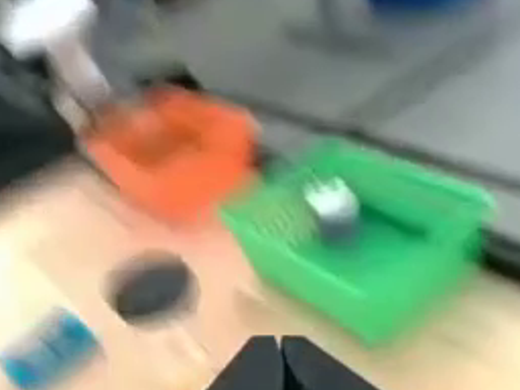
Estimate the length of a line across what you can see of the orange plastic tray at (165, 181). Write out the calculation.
Actual size ≈ 13.2 cm
Opposite edges: (120, 190), (233, 108)
Size in the image = √((233 - 120)² + (190 - 108)²) = 140 px
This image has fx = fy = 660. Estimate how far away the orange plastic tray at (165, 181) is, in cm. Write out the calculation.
Distance = focal length · actual size / size in the image = 660 · 13.2 / 140 = 62.2 cm
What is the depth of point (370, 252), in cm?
47.6
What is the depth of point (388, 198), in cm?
47.8
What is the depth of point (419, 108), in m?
2.518
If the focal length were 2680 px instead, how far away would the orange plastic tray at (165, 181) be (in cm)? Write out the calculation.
Distance = focal length · actual size / size in the image = 2680 · 13.2 / 140 = 252.7 cm
